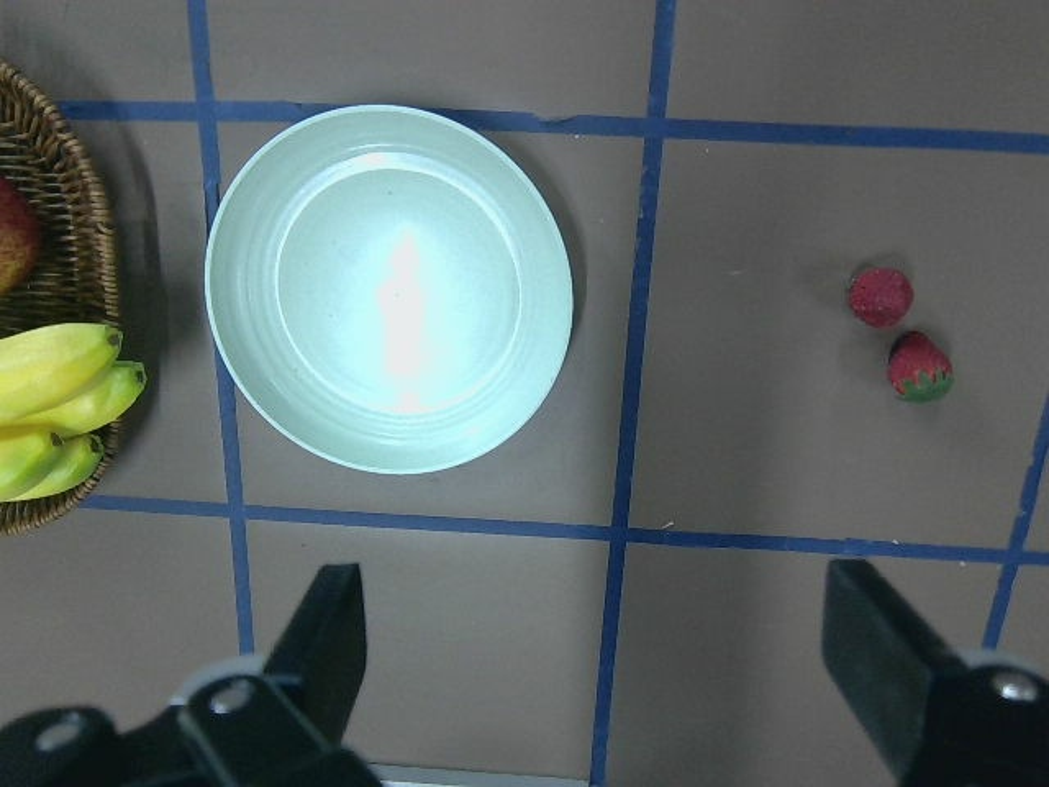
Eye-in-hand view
Question: The plate: how wide in millimetres?
Answer: 197 millimeters

Question: Can you measure the plate at x=387, y=279 to the red berry at x=879, y=294 in millimetres?
Answer: 264 millimeters

